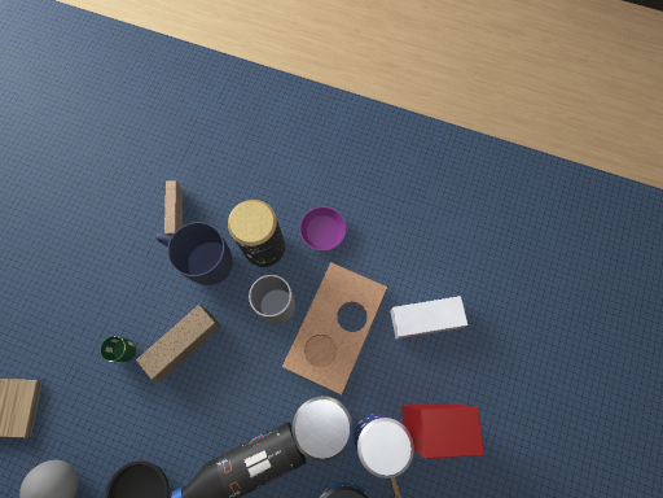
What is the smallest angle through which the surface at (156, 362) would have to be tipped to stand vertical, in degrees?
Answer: 89
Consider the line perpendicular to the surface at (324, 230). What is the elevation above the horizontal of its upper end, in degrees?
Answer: 90
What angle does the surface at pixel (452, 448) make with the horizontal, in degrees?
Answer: 0
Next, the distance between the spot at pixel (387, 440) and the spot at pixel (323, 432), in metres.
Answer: 0.078
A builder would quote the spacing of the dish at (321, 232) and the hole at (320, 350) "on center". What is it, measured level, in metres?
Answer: 0.188
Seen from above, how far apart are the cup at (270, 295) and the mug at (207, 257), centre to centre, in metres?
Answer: 0.128
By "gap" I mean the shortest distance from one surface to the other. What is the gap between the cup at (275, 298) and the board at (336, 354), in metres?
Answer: 0.020
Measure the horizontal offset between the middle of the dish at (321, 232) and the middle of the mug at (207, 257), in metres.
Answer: 0.184
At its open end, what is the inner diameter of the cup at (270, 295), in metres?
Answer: 0.053
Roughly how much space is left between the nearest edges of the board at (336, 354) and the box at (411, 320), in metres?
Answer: 0.018
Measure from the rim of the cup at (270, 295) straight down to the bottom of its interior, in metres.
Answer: 0.082
